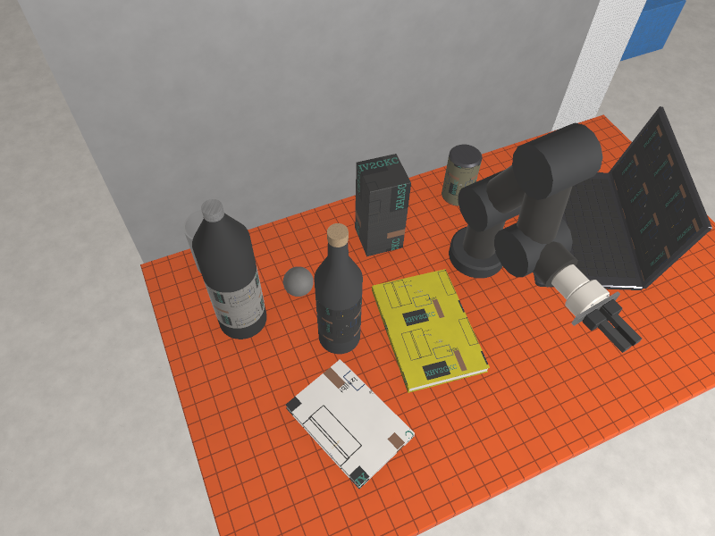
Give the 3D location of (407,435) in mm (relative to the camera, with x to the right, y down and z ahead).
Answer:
(80, 270, 945)

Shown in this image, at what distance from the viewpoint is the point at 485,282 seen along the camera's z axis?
1.140 m

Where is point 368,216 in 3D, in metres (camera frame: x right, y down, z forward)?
(0.020, -0.094, 1.070)

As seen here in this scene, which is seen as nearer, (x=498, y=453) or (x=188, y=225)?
(x=498, y=453)

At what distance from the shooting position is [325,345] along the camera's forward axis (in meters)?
1.035

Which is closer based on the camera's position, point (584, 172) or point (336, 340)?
point (584, 172)

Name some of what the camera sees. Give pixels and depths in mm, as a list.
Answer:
- book (428, 330): 1056 mm
- bottle (339, 295): 891 mm

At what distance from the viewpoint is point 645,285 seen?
3.670 ft

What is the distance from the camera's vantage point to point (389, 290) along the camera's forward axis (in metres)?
1.105

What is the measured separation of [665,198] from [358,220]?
1.893ft

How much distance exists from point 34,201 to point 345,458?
6.707ft

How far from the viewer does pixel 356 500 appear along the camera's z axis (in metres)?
0.901

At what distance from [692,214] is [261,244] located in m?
0.794

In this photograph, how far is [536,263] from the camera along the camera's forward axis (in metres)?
0.934

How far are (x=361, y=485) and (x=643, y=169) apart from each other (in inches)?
32.42

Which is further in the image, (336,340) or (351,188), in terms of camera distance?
(351,188)

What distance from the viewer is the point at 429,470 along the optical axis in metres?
0.930

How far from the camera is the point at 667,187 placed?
109.4 cm
